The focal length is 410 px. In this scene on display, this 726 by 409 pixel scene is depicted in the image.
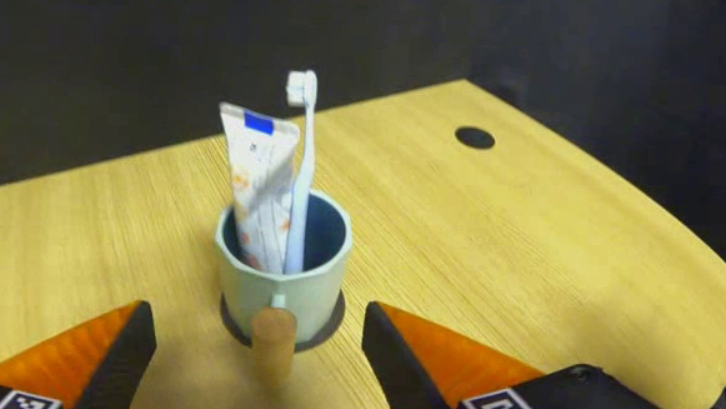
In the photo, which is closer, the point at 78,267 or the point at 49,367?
the point at 49,367

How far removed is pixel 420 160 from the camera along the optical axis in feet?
1.65

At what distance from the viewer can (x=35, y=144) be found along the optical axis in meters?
0.30

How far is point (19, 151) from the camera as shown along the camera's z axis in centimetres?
28.9

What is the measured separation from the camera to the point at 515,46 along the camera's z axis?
0.59 metres

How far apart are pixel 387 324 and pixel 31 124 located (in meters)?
0.37

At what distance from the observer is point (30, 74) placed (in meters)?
0.24

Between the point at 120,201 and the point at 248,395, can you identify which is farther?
the point at 120,201

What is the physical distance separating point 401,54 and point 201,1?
26.7 centimetres

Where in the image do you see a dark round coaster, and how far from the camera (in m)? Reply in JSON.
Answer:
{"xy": [310, 343], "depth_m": 0.295}

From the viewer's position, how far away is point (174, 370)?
0.26 m

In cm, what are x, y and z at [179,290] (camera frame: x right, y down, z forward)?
(-15.0, 8.9, 31.0)

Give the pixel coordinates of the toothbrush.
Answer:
[303, 173]

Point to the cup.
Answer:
(284,285)

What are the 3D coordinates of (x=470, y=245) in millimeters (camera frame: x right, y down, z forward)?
(112, 50, 402)

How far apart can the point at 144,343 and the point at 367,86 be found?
0.44 meters

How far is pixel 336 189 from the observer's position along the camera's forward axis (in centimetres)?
43.5

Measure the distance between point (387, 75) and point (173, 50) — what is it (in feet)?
0.91

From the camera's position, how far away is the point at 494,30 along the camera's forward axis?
52.7 cm

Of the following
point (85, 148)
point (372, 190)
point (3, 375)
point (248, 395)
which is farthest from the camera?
point (372, 190)
